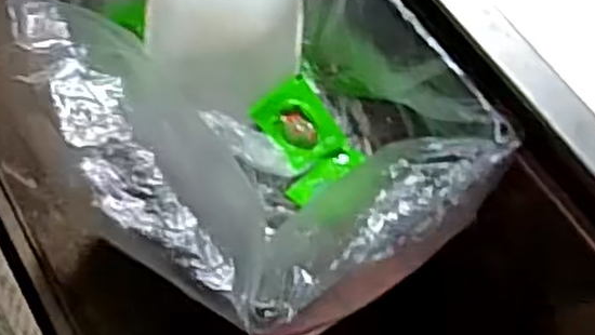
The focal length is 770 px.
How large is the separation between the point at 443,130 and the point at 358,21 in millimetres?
156

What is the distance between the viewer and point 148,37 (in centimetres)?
86.6

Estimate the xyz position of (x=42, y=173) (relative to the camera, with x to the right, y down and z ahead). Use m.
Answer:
(-0.471, 0.010, 1.402)

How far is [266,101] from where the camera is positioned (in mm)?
913

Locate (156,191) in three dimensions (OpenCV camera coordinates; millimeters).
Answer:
(-130, 21, 704)

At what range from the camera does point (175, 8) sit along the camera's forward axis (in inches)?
33.66

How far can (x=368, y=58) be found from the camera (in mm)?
837

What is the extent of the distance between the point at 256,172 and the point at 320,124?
95mm

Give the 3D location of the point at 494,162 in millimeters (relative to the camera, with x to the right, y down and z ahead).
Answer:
(180, -6, 721)

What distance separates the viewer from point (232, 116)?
898 millimetres

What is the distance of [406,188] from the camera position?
28.34 inches

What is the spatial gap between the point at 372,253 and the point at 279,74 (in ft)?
0.956

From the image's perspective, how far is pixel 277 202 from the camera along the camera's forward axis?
0.918 metres

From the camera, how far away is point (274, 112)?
3.007ft

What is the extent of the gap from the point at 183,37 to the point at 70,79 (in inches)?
6.93

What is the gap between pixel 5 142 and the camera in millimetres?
1382

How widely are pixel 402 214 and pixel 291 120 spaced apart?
255 mm
